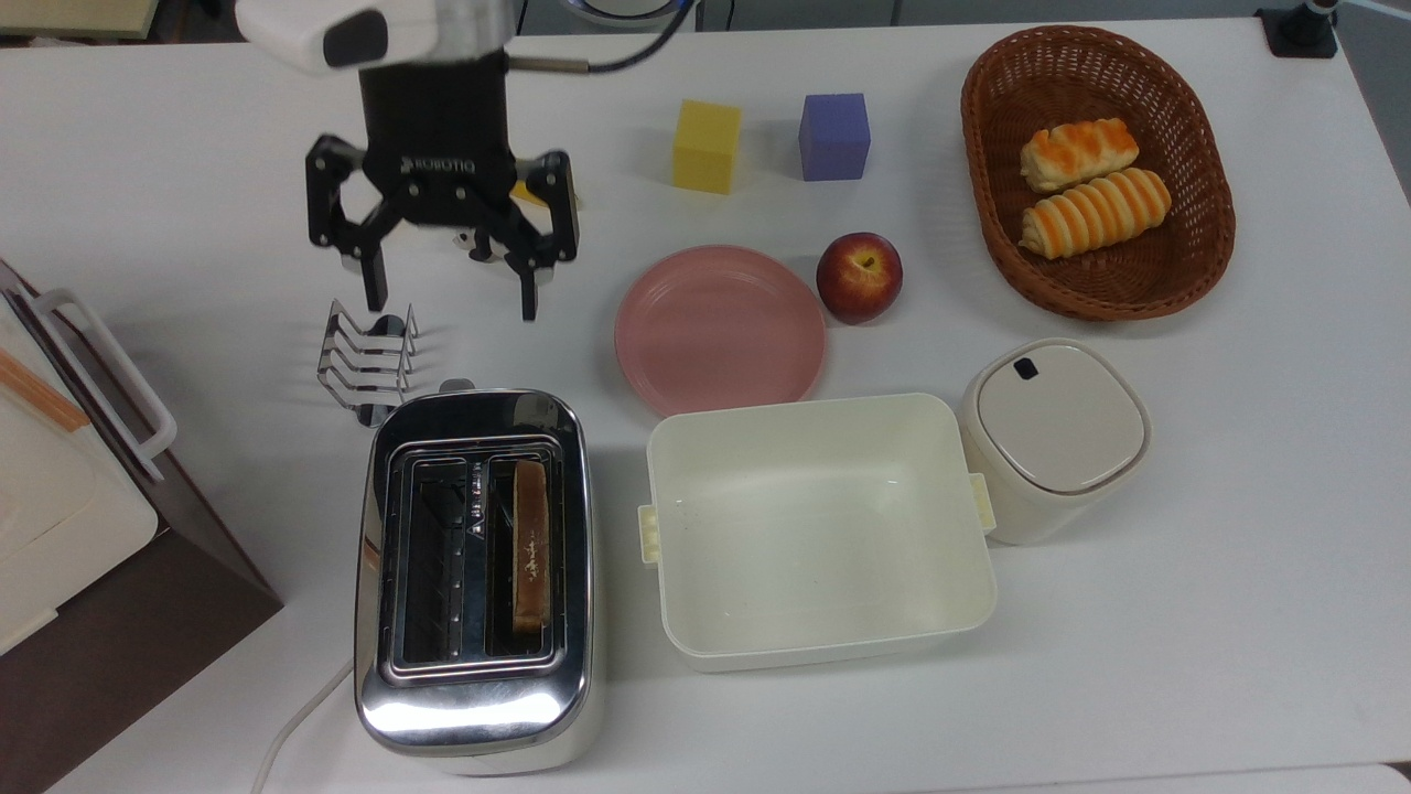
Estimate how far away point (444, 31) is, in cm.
46.7
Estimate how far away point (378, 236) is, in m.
0.566
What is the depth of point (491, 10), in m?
0.476
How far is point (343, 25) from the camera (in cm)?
43.7
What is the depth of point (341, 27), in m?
0.437
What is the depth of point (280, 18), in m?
0.434
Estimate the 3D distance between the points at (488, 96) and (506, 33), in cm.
3.3
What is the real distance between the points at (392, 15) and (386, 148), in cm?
8.0
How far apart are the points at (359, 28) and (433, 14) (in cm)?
3.5
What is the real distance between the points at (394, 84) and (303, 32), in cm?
6.3
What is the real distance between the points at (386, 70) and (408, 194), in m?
0.074
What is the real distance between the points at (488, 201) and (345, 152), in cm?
8.1
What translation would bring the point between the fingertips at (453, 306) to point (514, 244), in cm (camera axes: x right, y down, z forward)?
4.5, -3.2, -4.0
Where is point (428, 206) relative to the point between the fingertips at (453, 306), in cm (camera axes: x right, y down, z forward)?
0.0, -5.1, -5.5
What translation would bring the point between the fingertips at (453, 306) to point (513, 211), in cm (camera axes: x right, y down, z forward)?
4.4, -5.3, -3.3
